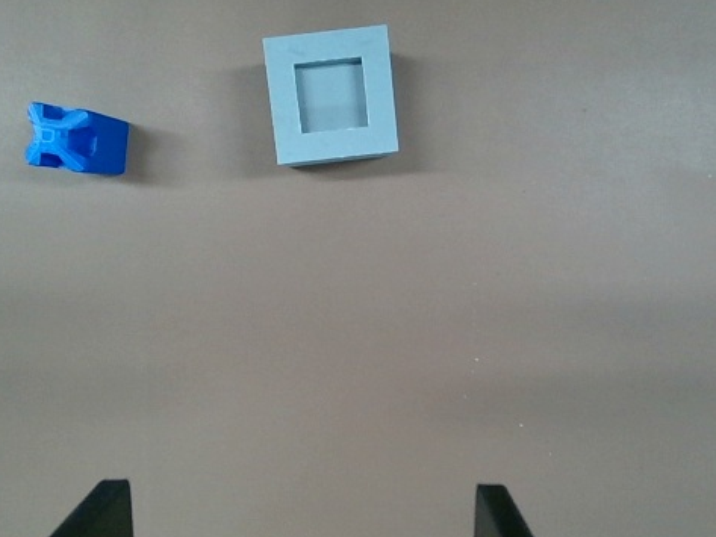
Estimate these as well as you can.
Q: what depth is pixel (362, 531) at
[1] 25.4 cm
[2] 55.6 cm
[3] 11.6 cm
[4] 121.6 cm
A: 2
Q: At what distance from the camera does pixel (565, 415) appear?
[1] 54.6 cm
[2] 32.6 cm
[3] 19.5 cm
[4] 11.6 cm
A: 1
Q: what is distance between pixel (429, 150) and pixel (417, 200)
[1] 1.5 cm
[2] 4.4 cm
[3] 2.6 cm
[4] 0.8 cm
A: 2
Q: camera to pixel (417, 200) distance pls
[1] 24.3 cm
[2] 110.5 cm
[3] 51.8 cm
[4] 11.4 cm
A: 3
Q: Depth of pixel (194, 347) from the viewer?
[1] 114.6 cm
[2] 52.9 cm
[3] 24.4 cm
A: 2
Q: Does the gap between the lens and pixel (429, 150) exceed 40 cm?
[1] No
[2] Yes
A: 2
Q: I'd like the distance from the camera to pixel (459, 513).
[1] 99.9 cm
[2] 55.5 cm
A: 2
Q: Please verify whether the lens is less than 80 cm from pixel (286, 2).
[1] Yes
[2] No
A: 1
